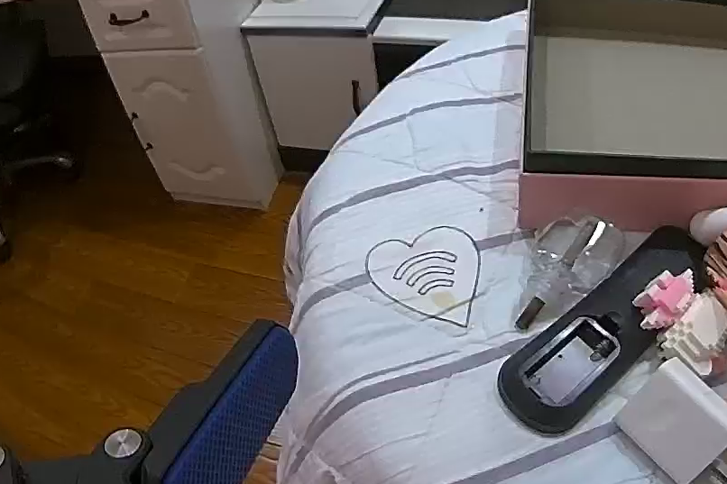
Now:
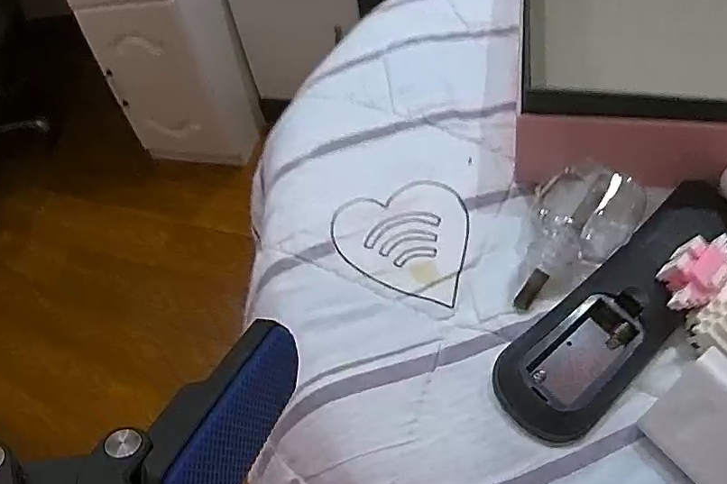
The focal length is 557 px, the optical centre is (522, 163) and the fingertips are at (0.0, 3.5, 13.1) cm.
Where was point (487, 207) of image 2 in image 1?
[495, 248]
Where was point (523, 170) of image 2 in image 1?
[525, 218]
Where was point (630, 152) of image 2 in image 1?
[614, 203]
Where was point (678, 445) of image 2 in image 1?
[648, 438]
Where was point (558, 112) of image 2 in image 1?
[555, 170]
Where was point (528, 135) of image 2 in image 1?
[529, 189]
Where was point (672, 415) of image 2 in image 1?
[643, 414]
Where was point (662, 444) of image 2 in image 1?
[635, 437]
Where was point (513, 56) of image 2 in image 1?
[518, 120]
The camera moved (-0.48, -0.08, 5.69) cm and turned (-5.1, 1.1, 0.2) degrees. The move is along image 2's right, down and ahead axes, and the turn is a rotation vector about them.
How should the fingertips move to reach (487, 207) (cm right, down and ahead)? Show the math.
In image 1: (495, 248)
Lens distortion: small
With the camera's turn undone = (495, 248) rotated by (5.1, -1.1, -0.2) degrees = (485, 198)
Disparity in y = 198 − 207 = -9 px, too small to triangulate
Depth by eye ≈ 26.3 cm
Right of the camera = (x − centre x) × depth / focal length = (487 − 522) × 26.3 / 557 = -1.7 cm
Down from the camera = (y − centre y) × depth / focal length = (207 − 163) × 26.3 / 557 = 2.1 cm
Offset = (right, down, depth) − fingertips = (-1.7, 2.1, 26.3) − (0.0, 3.5, 13.1) = (-1.7, -1.4, 13.2) cm
Between the fingers? no
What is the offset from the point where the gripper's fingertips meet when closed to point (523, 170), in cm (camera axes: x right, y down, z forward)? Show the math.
In image 1: (525, 218)
Lens distortion: small
With the camera's turn undone = (525, 218) rotated by (5.1, -1.1, -0.2) degrees = (514, 168)
Disparity in x = 514 − 523 = -9 px, too small to triangulate
Depth by eye ≈ 27.0 cm
Right of the camera = (x − centre x) × depth / focal length = (523 − 522) × 27.0 / 557 = 0.0 cm
Down from the camera = (y − centre y) × depth / focal length = (170 − 163) × 27.0 / 557 = 0.3 cm
Offset = (right, down, depth) − fingertips = (0.0, 0.3, 27.0) − (0.0, 3.5, 13.1) = (0.0, -3.2, 13.9) cm
Between the fingers? no
